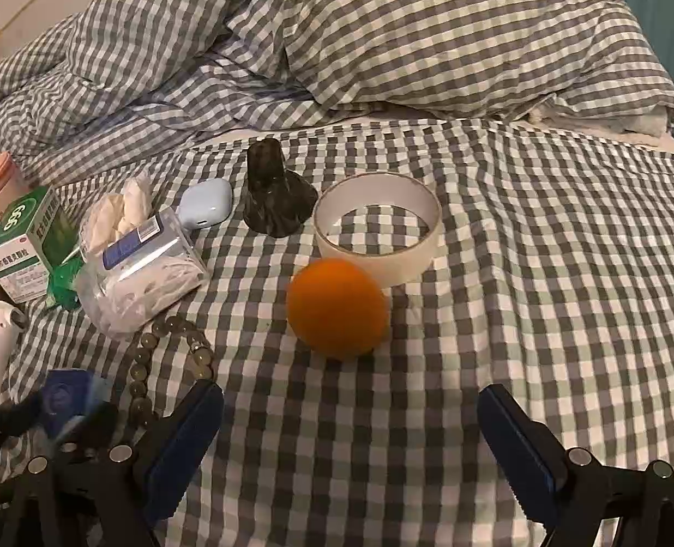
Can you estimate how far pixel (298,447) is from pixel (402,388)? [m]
0.063

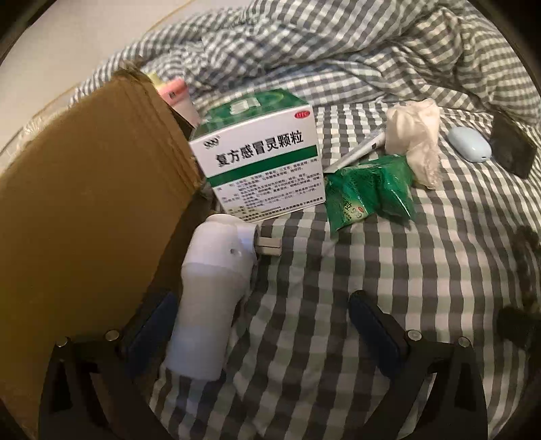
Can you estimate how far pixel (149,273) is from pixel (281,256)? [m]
0.080

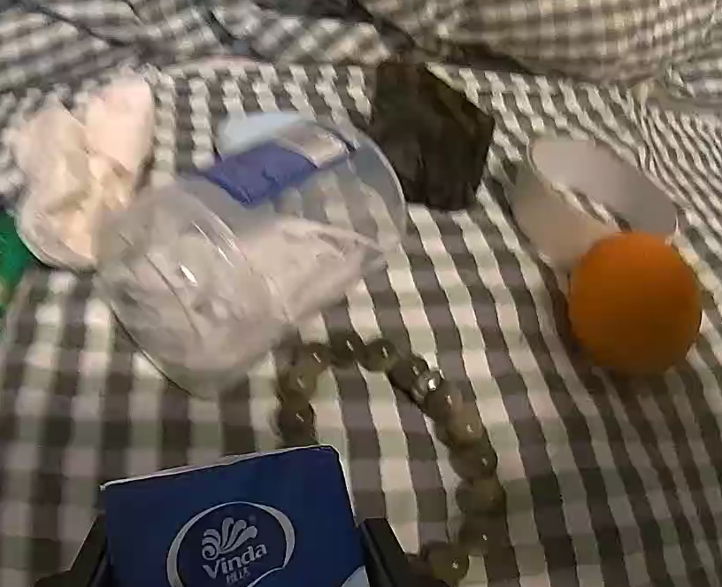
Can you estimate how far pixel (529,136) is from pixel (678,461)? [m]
0.208

